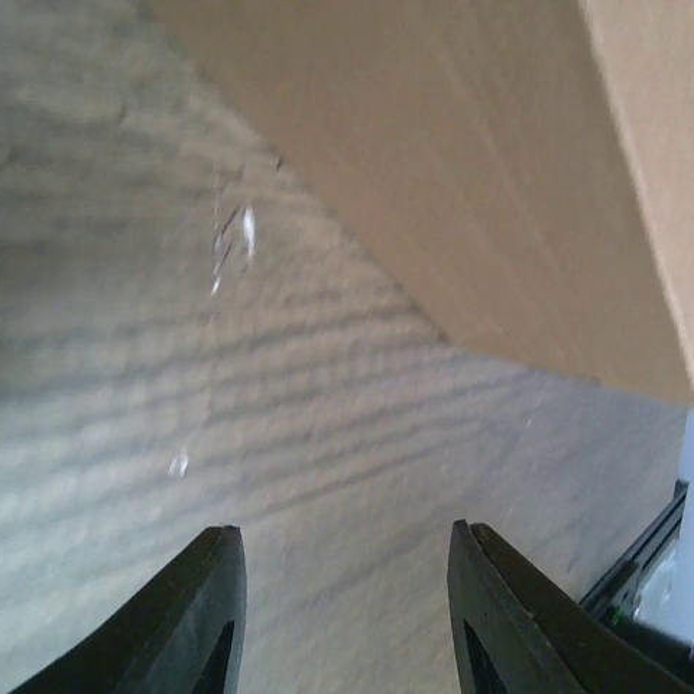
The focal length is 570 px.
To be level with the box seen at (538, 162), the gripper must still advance 0.04 meters.
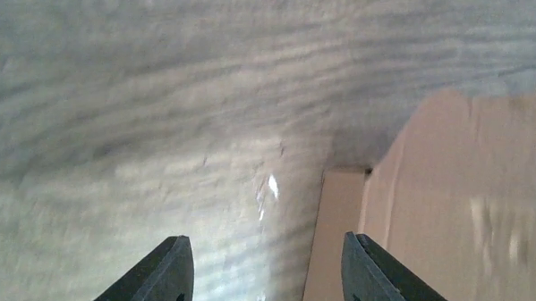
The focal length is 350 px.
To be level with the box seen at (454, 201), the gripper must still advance 0.04 meters.
